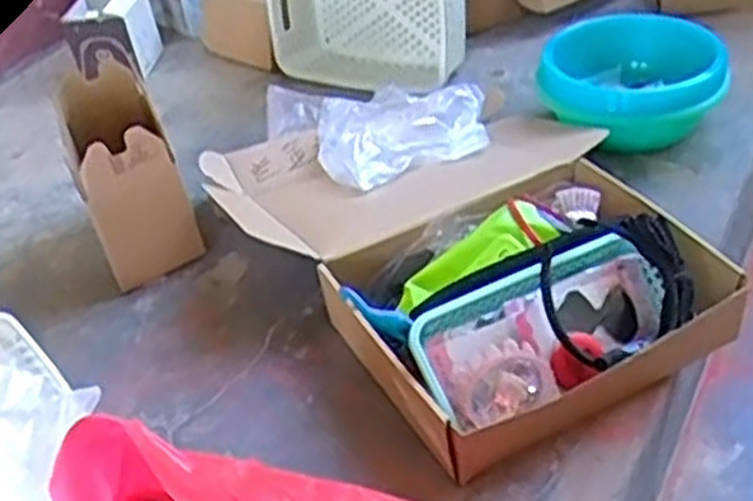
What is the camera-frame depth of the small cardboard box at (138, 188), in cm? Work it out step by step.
Opposite edges: (75, 69), (160, 278)
Actual size across the view ≈ 26.8 cm
Size in the image = √((160 − 75)² + (278 − 69)²) = 226 px
Focal length ≈ 920 px
Distance from the camera = focal length × actual size ÷ size in the image = 920 × 26.8 ÷ 226 = 109.1 cm
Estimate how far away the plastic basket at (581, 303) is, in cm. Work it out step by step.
Opposite edges: (430, 393), (660, 269)
Actual size across the view ≈ 23.8 cm
Size in the image = √((660 − 430)² + (393 − 269)²) = 261 px
Distance from the camera = focal length × actual size ÷ size in the image = 920 × 23.8 ÷ 261 = 83.9 cm
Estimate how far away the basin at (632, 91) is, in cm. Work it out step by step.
Opposite edges: (535, 82), (730, 82)
Actual size across the view ≈ 25.8 cm
Size in the image = 730 − 535 = 195 px
Distance from the camera = focal length × actual size ÷ size in the image = 920 × 25.8 ÷ 195 = 121.7 cm
